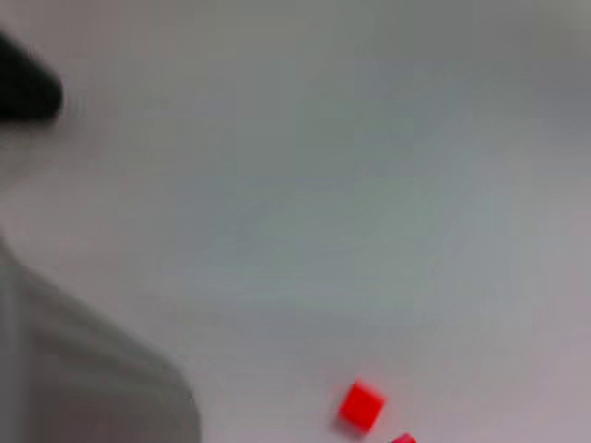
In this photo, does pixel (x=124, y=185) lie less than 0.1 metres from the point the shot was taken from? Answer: No.
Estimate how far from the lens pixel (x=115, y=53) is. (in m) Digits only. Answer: 0.317
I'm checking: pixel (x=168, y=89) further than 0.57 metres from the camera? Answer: No.
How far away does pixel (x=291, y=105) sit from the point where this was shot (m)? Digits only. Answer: 0.303
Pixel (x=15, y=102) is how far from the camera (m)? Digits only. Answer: 0.295
